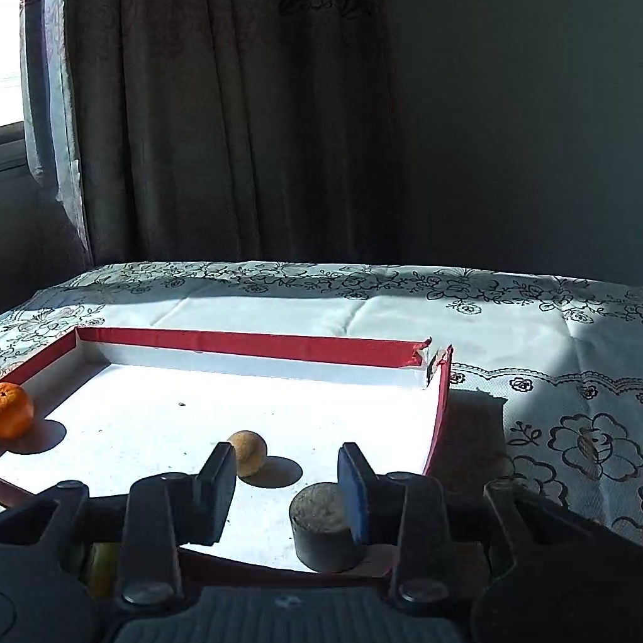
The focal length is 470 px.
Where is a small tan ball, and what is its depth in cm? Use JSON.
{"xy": [251, 448], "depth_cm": 25.2}
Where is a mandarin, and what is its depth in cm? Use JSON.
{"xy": [6, 409], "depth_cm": 29.0}
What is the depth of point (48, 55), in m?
0.649
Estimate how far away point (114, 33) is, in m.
0.647
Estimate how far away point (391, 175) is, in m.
1.218
